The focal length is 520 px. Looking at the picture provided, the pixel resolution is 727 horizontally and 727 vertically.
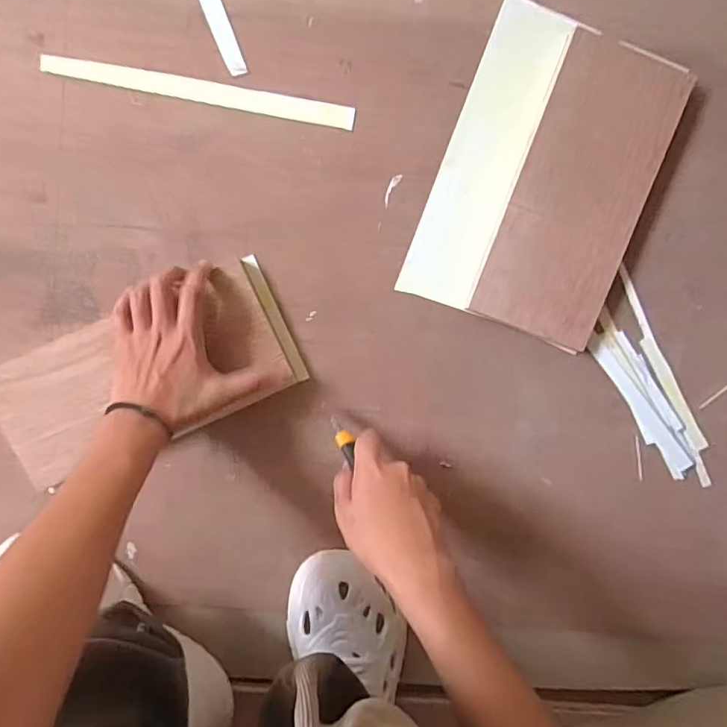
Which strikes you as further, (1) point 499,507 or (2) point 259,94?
(1) point 499,507

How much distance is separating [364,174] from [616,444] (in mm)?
367

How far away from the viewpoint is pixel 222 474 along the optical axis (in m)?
0.508

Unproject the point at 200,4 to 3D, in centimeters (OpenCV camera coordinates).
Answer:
(-14.2, -31.3, 45.2)

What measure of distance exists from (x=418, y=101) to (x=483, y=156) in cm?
7.8

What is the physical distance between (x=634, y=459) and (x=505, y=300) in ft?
0.714

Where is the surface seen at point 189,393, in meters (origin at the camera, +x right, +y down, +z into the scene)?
(-0.146, 0.025, 0.428)

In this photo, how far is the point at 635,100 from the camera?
1.539 ft

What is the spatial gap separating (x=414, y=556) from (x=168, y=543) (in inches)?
10.78

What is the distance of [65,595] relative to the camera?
0.275 metres

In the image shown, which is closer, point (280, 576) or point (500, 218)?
point (500, 218)

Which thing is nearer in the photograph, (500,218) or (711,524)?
(500,218)

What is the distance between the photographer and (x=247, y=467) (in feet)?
1.669

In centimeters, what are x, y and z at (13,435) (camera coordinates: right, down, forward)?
(-32.0, 6.5, 46.4)

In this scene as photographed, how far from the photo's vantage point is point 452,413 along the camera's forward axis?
1.686 ft

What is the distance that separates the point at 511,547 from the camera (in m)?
0.533

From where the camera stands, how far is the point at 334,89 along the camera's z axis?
1.544 feet

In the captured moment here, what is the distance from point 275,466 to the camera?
1.672 ft

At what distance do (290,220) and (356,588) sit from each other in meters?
0.352

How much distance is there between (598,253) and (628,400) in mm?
151

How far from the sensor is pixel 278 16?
0.458m
